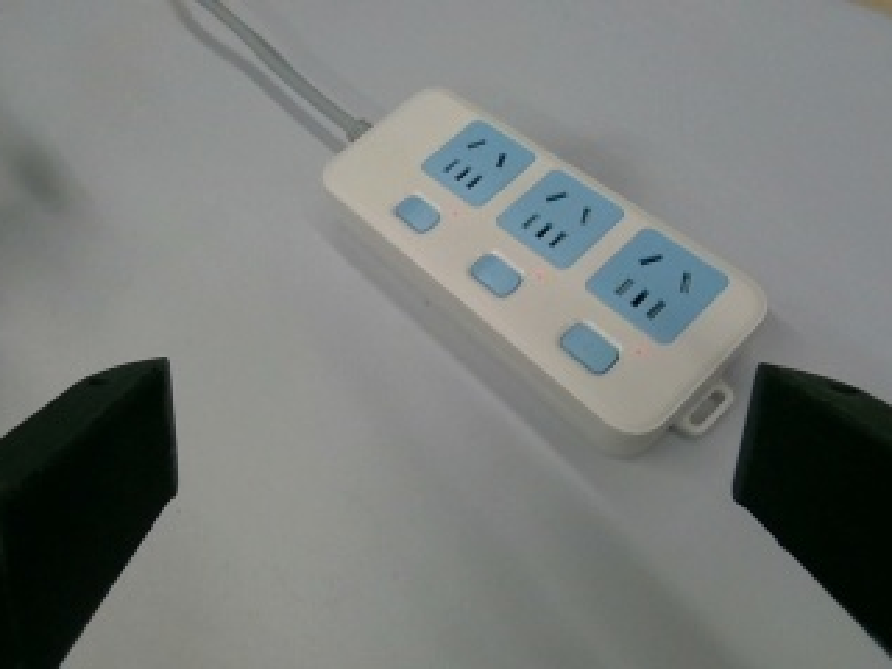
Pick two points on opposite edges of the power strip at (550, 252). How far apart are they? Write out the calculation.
Real span: about 17.3 cm
Edge pixels: (393, 113), (726, 409)
Span in pixels = sqrt((726 - 393)^2 + (409 - 113)^2) = 446 px
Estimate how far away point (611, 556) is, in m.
0.192
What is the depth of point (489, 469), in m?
0.212
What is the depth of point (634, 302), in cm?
19.9
